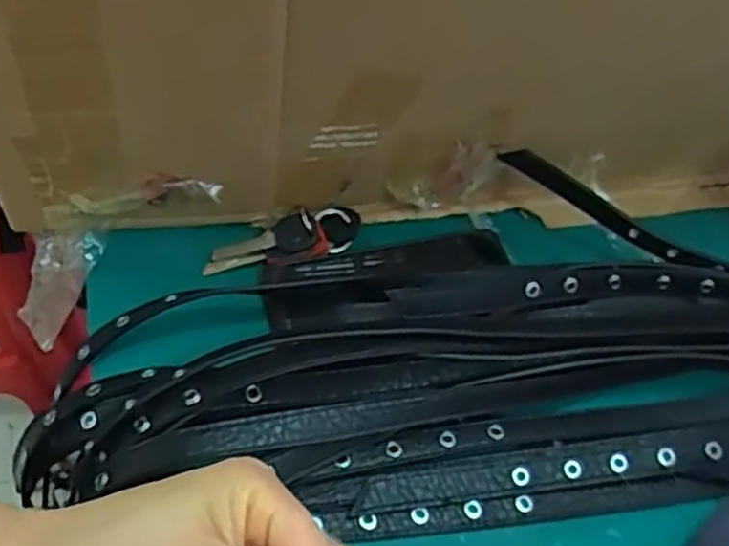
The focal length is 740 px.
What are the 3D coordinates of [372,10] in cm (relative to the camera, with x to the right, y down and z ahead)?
(0.4, -13.2, 37.1)

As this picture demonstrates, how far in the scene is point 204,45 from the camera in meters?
0.370

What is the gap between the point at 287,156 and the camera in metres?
0.450

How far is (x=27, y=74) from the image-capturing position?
370 millimetres

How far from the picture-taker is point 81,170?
0.431 meters

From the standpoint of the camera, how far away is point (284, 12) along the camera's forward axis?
0.360m

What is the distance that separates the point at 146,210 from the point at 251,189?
2.68 inches

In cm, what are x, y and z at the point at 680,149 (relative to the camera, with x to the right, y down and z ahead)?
(23.1, -9.0, 53.9)

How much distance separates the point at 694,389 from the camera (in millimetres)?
476

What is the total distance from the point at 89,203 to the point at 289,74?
15.4 centimetres

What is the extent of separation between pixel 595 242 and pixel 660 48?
15.6 cm

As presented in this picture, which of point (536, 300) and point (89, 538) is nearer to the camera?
point (89, 538)

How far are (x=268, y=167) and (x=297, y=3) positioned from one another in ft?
0.400

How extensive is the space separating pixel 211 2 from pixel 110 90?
7.7 cm

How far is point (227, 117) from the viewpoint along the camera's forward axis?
41.6 centimetres

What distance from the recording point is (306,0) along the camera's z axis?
13.99 inches

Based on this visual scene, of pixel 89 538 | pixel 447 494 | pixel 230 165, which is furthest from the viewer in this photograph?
pixel 230 165

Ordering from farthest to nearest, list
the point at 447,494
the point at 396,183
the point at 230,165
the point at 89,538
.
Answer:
1. the point at 396,183
2. the point at 230,165
3. the point at 447,494
4. the point at 89,538

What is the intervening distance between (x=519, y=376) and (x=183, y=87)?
9.79 inches

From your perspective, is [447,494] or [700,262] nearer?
[447,494]

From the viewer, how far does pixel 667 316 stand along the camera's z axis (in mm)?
467

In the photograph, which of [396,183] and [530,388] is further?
[396,183]

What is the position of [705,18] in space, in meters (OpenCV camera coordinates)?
(0.191, -0.142, 0.412)
